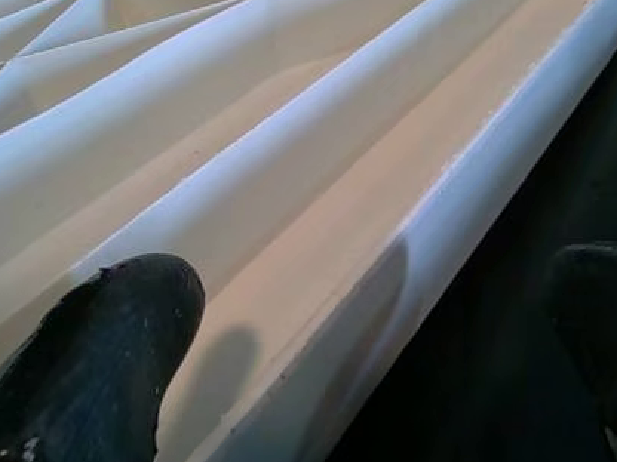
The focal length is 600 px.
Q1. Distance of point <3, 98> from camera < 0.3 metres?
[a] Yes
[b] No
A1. [a]

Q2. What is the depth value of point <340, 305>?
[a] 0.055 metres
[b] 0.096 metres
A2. [b]

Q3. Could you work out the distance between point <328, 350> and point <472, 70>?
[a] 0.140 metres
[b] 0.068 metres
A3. [a]

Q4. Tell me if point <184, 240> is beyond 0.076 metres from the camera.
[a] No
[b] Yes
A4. [b]

